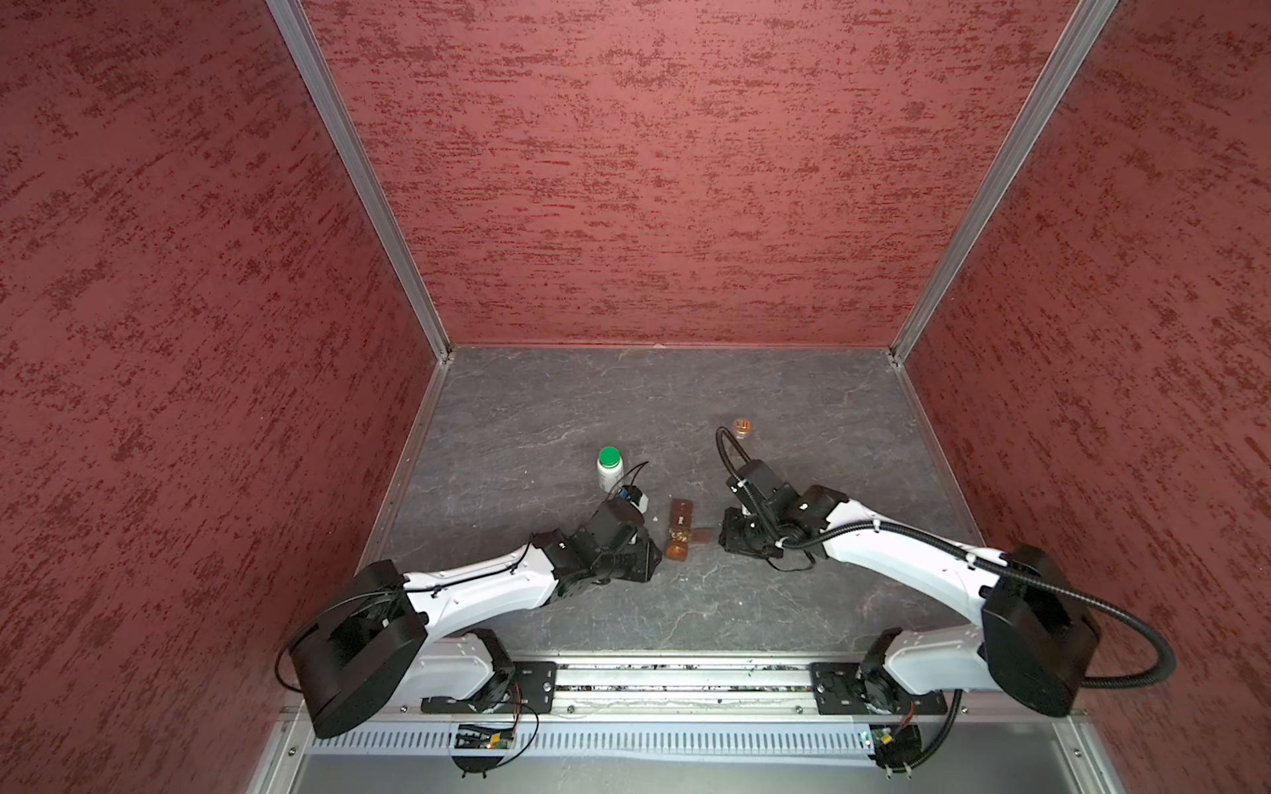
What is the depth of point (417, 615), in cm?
44.3
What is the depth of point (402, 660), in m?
0.433
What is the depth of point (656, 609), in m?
0.841
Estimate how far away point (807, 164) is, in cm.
89.2
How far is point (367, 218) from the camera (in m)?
0.958
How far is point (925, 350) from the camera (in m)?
1.173
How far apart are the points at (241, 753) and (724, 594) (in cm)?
74.5
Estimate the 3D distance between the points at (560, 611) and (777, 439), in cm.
56.9
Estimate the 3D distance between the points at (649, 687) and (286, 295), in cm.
84.5
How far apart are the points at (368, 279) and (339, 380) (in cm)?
22.7
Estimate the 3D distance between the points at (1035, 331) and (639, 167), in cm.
76.5
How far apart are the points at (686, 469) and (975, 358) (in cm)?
64.0
